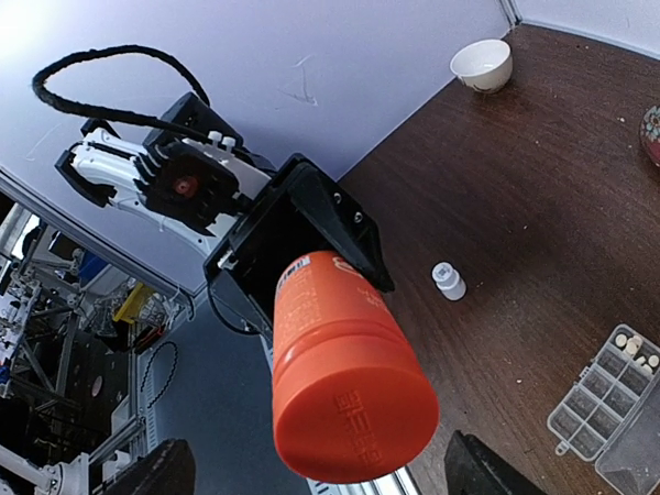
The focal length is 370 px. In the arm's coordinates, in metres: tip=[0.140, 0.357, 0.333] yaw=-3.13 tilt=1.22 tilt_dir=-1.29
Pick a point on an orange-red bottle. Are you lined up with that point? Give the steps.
Orange-red bottle: at (355, 402)
Spot straight below the gripper: (354, 468)
Gap right in the picture ≈ 0.012 m
Gap up in the picture ≈ 0.016 m
Picture right, in the arm's axes = (cos(yaw), sin(yaw)) = (cos(-3.13), sin(-3.13)) = (-1.000, -0.012)
Picture up, in the arm's axes = (-sin(yaw), cos(yaw)) = (0.012, -1.000)
Move = gap right × picture right + gap up × picture up = 0.012 × (-1.000, -0.012) + 0.016 × (0.012, -1.000) = (-0.012, -0.016) m
New position = tip + move = (0.140, 0.357) + (-0.012, -0.016) = (0.128, 0.341) m
Length of the move = √((-0.012)² + (-0.016)²) = 0.02000 m
Lined up (within 0.02 m)? 0.02000 ≥ 0.02, so no
